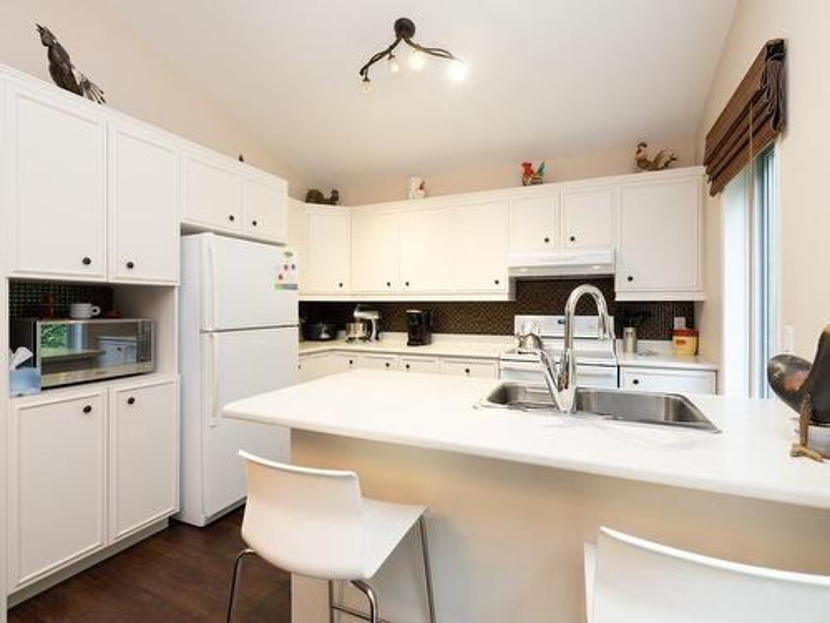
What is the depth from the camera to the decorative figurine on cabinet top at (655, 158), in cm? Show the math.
Opposite edges: (634, 156), (677, 156)
True span across the view ≈ 31.1 cm
Span in the image = 677 - 634 = 43 px
Focal length ≈ 420 px
Depth = focal length × true span / span in the image = 420 × 31.1 / 43 = 303.8 cm
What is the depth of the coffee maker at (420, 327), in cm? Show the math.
Opposite edges: (418, 309), (418, 346)
True span across the view ≈ 32.9 cm
Span in the image = 346 - 309 = 37 px
Depth = focal length × true span / span in the image = 420 × 32.9 / 37 = 373.5 cm
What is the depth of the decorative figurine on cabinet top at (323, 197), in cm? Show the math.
Opposite edges: (305, 196), (339, 197)
True span across the view ≈ 33.3 cm
Span in the image = √((339 - 305)² + (197 - 196)²) = 34 px
Depth = focal length × true span / span in the image = 420 × 33.3 / 34 = 411.4 cm
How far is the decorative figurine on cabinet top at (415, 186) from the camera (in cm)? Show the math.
Opposite edges: (416, 176), (416, 199)
True span across the view ≈ 20.9 cm
Span in the image = 199 - 176 = 23 px
Depth = focal length × true span / span in the image = 420 × 20.9 / 23 = 381.7 cm
